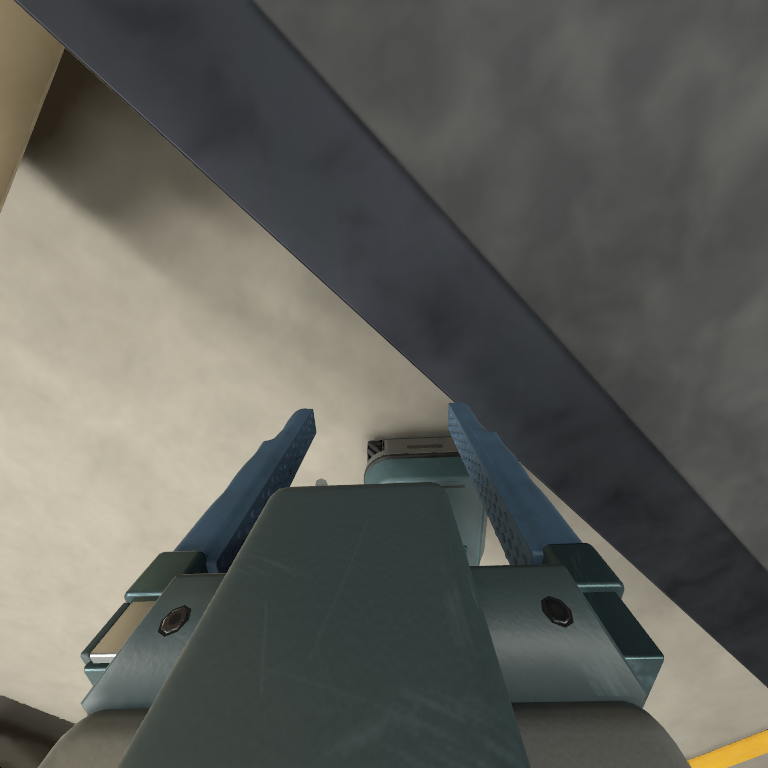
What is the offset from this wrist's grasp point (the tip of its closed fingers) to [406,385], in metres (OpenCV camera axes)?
(0.094, -0.015, 0.953)

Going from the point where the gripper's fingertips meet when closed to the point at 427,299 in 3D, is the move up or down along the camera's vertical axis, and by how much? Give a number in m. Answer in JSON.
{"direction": "up", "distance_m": 0.077}

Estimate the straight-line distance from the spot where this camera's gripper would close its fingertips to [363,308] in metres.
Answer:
0.074

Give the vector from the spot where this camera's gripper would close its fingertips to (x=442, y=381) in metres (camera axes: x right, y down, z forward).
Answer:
(0.045, -0.023, 0.032)

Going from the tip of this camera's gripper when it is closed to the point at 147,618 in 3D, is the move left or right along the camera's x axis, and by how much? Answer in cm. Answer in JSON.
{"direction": "left", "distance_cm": 4.1}

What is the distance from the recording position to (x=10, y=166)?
37.9cm

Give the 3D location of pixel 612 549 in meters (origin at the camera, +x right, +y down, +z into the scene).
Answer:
(1.164, 0.843, 1.392)

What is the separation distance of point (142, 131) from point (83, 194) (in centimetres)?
29.9

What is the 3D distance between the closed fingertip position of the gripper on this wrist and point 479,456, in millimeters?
71

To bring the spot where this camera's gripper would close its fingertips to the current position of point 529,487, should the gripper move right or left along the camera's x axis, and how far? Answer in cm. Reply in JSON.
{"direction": "right", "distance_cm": 5.0}

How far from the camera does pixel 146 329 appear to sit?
1.057 metres

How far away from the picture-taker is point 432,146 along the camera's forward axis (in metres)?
0.152

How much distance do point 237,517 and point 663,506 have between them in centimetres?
32.7

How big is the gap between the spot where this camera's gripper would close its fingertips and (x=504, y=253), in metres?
0.127

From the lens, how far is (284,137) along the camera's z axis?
6.07 inches

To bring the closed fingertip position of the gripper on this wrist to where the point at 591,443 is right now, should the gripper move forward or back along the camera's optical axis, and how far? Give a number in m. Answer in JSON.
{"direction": "forward", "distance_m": 0.047}

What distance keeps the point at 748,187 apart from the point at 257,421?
1301mm

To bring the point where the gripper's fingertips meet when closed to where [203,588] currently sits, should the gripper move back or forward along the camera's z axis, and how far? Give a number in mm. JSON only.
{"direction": "back", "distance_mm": 113}

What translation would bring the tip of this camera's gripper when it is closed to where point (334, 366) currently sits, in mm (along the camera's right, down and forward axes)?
(-197, -91, 930)

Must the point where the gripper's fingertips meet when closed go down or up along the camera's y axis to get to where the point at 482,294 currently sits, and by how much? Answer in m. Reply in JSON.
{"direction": "up", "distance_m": 0.080}
